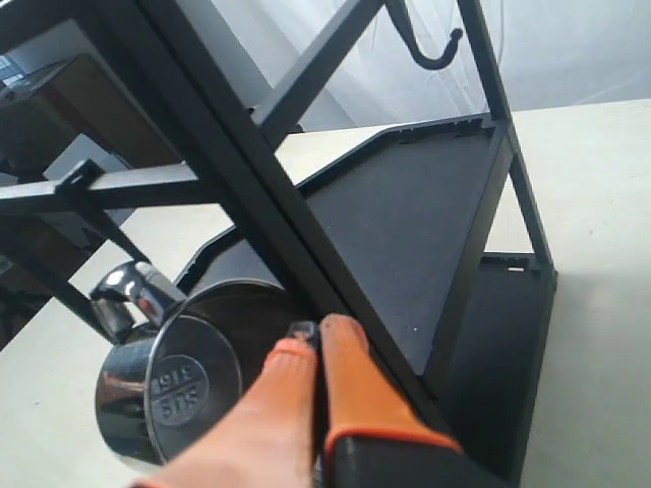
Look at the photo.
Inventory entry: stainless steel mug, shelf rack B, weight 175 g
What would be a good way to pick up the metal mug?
Grip it gently by the handle or rim.

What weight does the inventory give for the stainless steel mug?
175 g

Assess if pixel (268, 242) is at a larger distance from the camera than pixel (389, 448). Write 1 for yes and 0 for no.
1

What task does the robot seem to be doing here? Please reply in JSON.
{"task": "hanging a metal mug on a black rack or taking it off"}

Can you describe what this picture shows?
Orange gripper fingers reach toward a shiny metal mug beside a black metal rack with a hook and dark trays, on a pale surface.

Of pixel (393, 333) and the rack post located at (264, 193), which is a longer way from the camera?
pixel (393, 333)

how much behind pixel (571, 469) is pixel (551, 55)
0.286 metres

